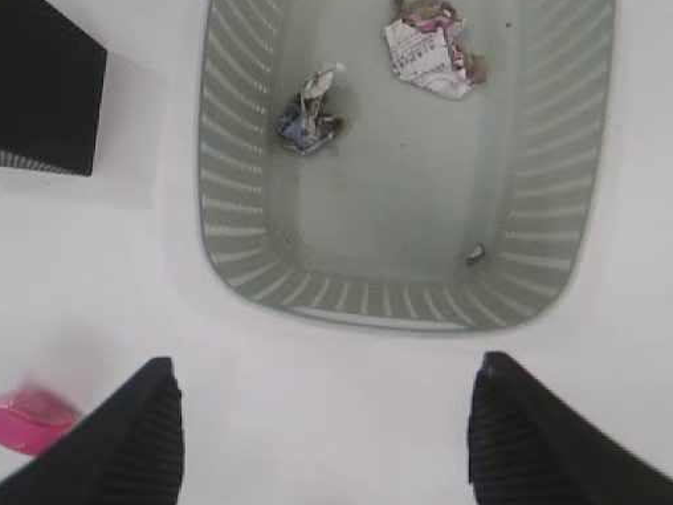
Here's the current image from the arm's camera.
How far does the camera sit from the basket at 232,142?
roughly 29.5 centimeters
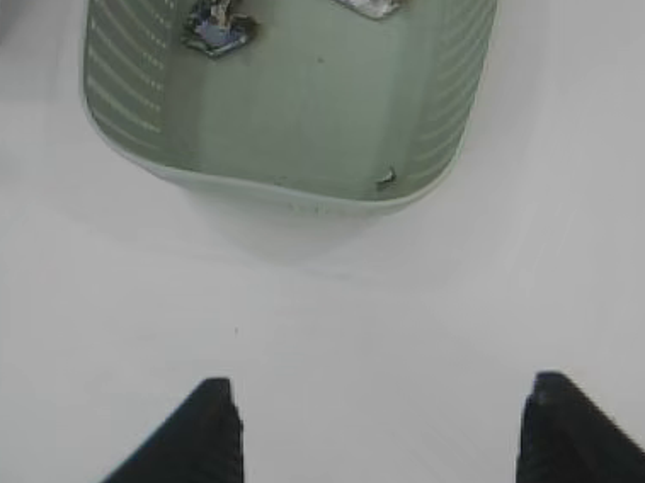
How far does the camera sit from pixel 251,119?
roughly 41.3 centimeters
